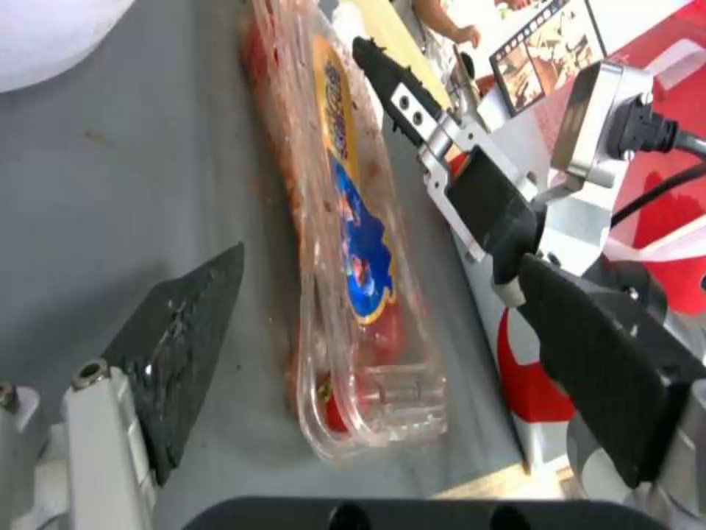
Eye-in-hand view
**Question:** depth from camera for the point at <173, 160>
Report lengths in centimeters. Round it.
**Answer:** 14 cm.

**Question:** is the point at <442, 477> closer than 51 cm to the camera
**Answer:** Yes.

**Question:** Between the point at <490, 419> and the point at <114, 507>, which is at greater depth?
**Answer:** The point at <490, 419>.

